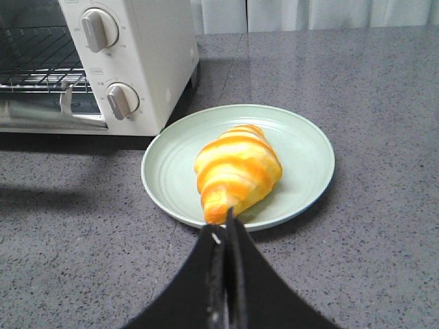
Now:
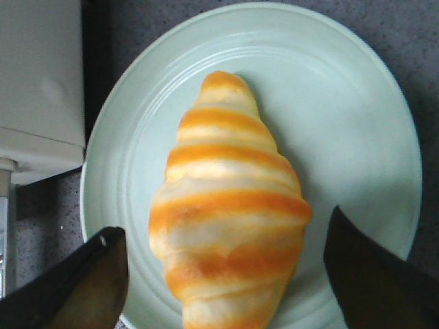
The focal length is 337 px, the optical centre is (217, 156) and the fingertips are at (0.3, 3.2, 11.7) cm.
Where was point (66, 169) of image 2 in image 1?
[150, 133]
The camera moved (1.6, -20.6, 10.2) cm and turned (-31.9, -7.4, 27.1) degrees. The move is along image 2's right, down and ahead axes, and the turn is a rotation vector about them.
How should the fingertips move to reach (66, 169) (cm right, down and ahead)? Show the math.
In image 1: (150, 133)
Lens distortion: small
Without the rotation = (150, 133) rotated by (31.9, 7.4, -27.1) degrees = (132, -43)
Shift in y = -43 - 169 = -212 px
Pixels from centre = -43 - 156 = -199 px
Depth = (focal length * move down - pixels from centre * move ahead) / shift = (337 * (-20.6) - (-199) * 10.2) / (-212) = (-6942.2 - (-2029.8)) / (-212) = -4912.4 / (-212) = 23.2 cm
Right of the camera = (x - centre x) * depth / focal length = (66 - 217) * 23.2 / 337 = -10.4 cm
Down from the camera = (y - centre y) * depth / focal length = (169 - 156) * 23.2 / 337 = 0.9 cm
Offset = (right, down, depth) - fingertips = (-10.4, 0.9, 23.2) - (0.3, 3.2, 11.7) = (-10.7, -2.3, 11.5) cm
Is that point where the fingertips would close? no
